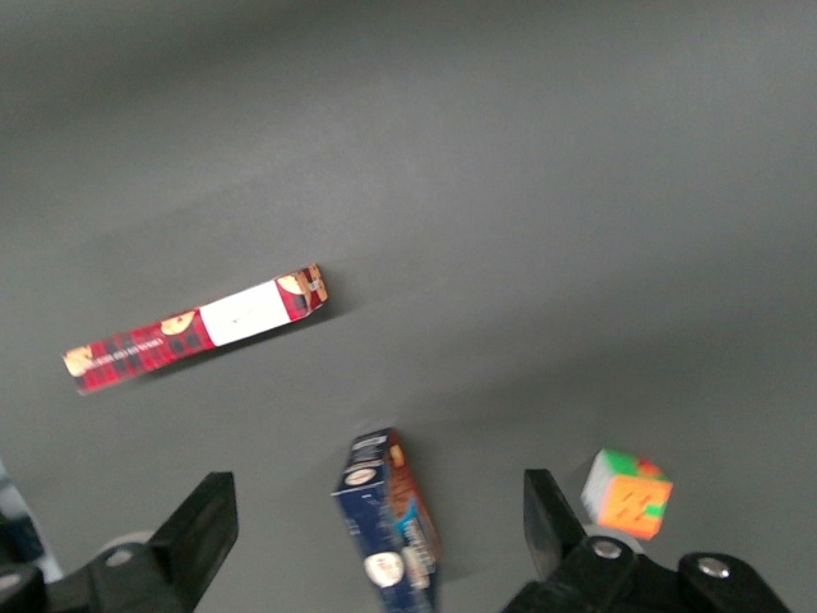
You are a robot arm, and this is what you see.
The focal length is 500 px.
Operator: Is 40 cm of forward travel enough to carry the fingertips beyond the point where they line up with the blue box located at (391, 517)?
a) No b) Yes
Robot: b
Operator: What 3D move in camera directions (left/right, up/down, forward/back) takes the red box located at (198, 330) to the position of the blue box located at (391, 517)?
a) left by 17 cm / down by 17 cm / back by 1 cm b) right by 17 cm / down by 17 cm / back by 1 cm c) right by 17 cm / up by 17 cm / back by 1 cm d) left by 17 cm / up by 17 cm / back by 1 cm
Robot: b
